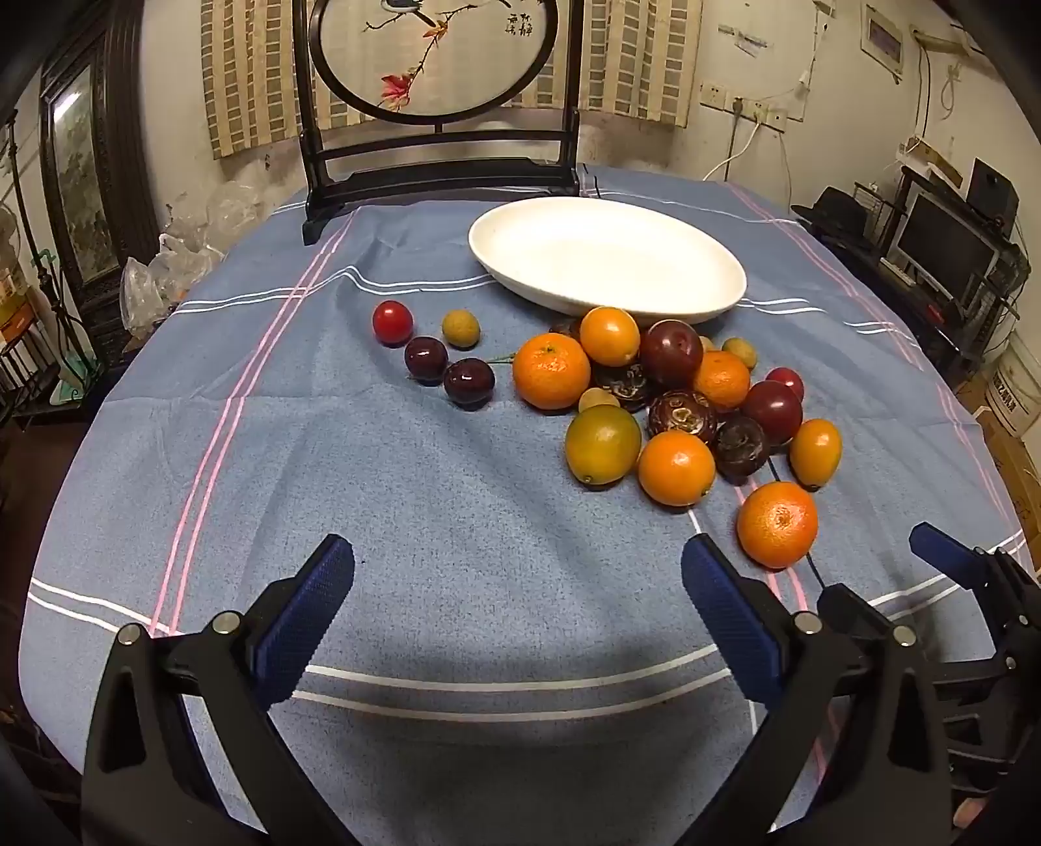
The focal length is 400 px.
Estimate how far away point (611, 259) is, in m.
0.357
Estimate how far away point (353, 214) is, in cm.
44.8
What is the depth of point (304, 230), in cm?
40.5
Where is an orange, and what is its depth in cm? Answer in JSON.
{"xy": [779, 515], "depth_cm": 15.4}
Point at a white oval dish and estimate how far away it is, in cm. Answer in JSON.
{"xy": [569, 254], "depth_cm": 36.1}
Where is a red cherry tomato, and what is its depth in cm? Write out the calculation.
Pixel: (392, 321)
Edges: (372, 326), (413, 318)
Size in pixels = √((413 − 372)² + (326 − 318)²) = 42 px
True size ≈ 2.9 cm
Depth = focal length × true size / size in pixels = 400 × 2.9 / 42 = 27.6 cm
